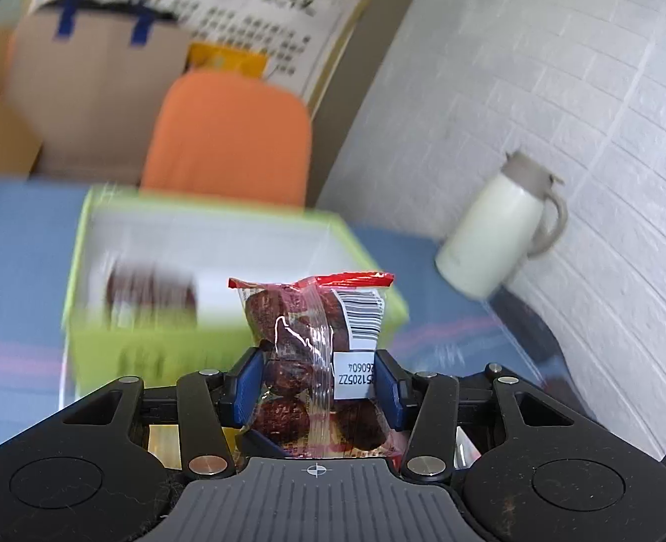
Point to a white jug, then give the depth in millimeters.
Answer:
(492,237), 579 millimeters

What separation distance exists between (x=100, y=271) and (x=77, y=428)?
1.046 feet

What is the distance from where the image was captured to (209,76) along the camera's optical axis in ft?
2.17

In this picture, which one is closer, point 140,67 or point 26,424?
point 26,424

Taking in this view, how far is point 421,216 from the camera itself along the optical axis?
2.954 ft

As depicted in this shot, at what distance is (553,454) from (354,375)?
85mm

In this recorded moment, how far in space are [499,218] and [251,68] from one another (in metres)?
0.80

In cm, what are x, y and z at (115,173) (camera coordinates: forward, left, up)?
(74.9, 51.3, 23.2)

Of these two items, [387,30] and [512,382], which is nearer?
[512,382]

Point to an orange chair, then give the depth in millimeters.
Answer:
(234, 138), 731 millimeters

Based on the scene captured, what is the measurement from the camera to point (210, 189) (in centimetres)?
74.8

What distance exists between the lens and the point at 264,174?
79.4 centimetres

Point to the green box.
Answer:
(363, 262)

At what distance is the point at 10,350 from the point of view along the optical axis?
21.7cm

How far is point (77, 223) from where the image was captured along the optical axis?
370mm

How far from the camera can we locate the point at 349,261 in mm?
412

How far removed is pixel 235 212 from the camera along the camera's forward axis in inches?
14.60

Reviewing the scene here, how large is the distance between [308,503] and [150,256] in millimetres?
358

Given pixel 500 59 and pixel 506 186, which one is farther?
pixel 500 59

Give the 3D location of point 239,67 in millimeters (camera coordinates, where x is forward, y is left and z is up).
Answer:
(920, 263, 580)
